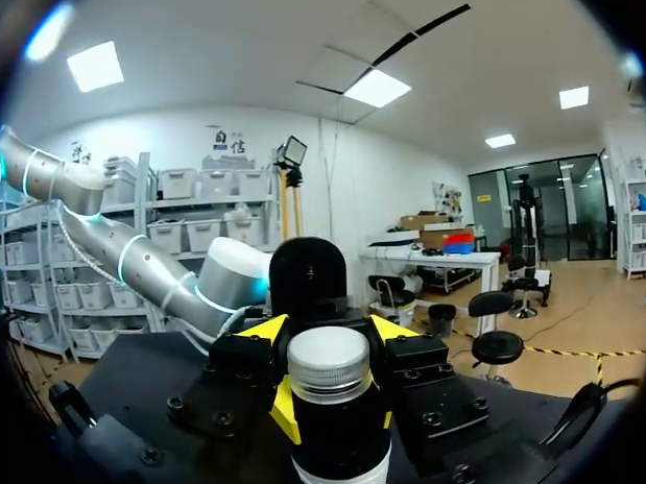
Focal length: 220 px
Which is closer: point (493, 209), point (194, 150)? Answer in a sentence.
Comparing point (493, 209) with point (194, 150), the nearer to the camera is point (194, 150).
Which is closer: point (317, 149), the cap seen at (328, 360)? Answer in a sentence.
Comparing point (317, 149) with the cap seen at (328, 360), the nearer to the camera is the cap seen at (328, 360).
Which is closer: point (464, 158), point (438, 218)? Answer in a sentence.
Comparing point (464, 158) with point (438, 218), the nearer to the camera is point (438, 218).
What is the distance between point (438, 218) and the cap seen at (328, 360), measured point to point? Round it. Tell me briefly.
Point (438, 218) and the cap seen at (328, 360) are 325 cm apart.
Compute the depth of point (259, 233) in camera coordinates. Round it. Answer in a sentence.
By my estimate, point (259, 233) is 172 cm from the camera.
Looking at this photo, what's the depth of point (465, 242)? Round it. Answer in a sentence.
The estimated depth of point (465, 242) from the camera is 157 cm.
